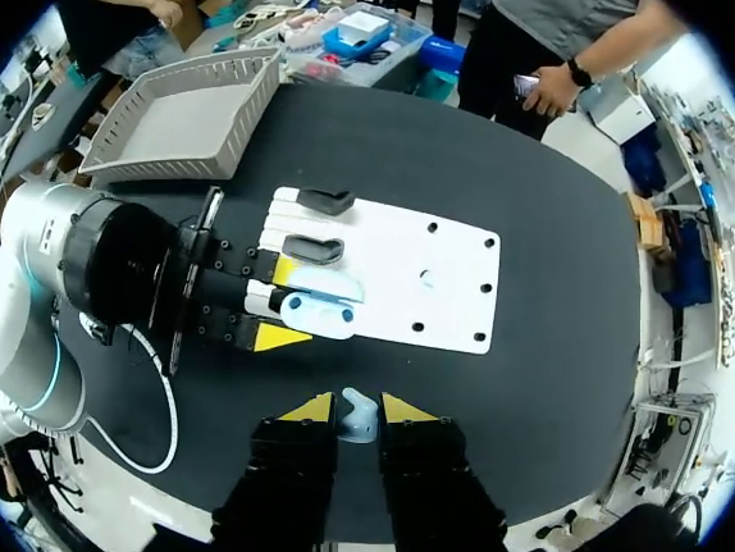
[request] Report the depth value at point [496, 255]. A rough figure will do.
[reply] 33 centimetres.
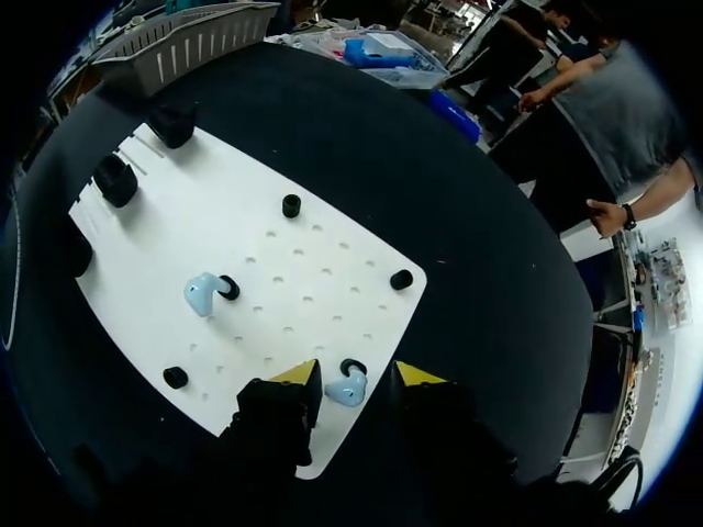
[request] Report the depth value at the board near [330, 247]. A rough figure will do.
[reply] 14 centimetres.
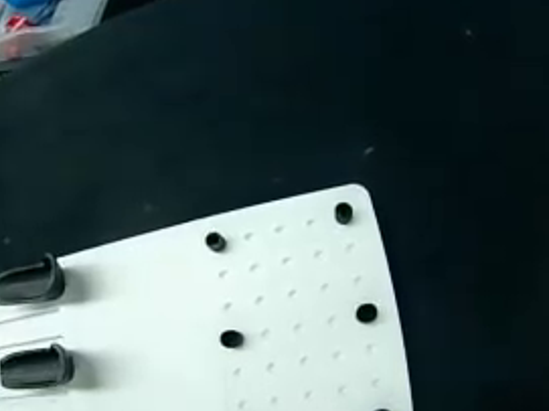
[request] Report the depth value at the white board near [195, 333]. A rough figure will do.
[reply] 25 centimetres.
